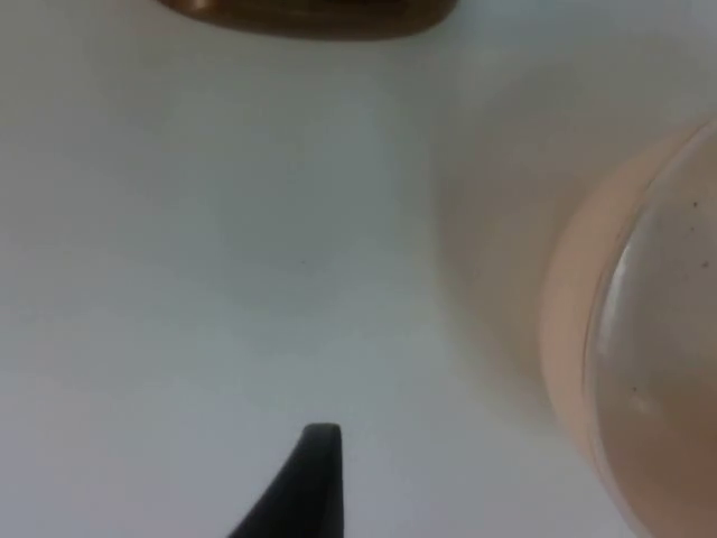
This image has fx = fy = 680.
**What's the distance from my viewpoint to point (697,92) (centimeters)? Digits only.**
24.8

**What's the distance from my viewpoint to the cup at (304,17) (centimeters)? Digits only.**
18.8

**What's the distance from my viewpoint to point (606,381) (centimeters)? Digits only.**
24.8

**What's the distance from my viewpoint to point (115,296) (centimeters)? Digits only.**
20.7

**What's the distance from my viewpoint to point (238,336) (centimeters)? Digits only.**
21.8

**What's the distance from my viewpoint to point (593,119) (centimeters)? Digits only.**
23.9

